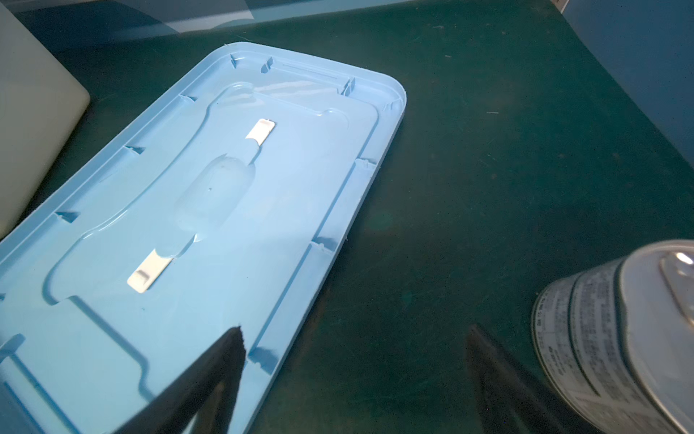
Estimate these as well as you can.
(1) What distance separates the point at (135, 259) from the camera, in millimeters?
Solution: 187 mm
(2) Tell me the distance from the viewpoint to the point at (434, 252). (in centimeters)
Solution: 17.2 cm
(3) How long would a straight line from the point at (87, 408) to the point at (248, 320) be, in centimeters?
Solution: 10.0 cm
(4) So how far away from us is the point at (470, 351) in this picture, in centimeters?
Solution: 9.2 cm
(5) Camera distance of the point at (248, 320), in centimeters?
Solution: 15.8 cm
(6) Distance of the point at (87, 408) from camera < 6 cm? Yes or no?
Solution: no
